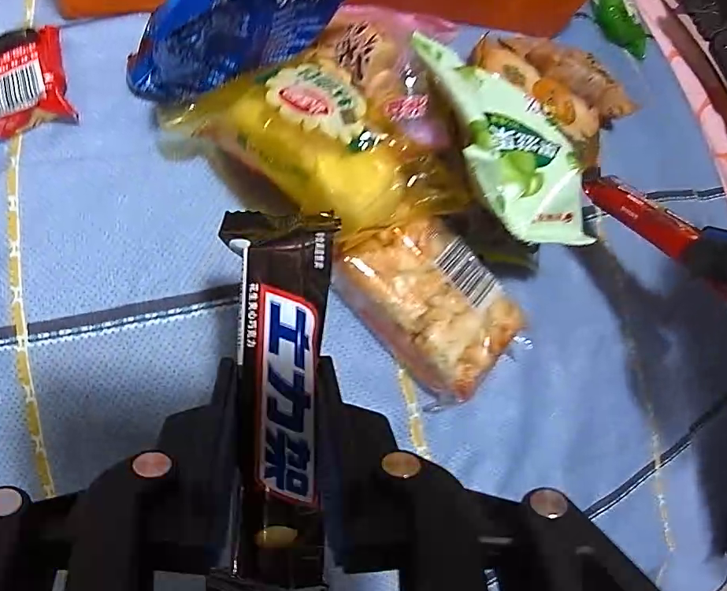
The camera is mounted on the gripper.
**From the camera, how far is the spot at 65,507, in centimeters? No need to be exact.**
7 centimeters, roughly.

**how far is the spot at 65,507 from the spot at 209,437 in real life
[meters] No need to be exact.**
They're about 0.03 meters apart.

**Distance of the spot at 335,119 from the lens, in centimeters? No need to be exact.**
I'd estimate 16 centimeters.

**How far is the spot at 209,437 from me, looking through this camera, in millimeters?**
84 millimeters.

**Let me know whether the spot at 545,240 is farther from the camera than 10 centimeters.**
Yes.

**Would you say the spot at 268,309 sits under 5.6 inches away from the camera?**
Yes.

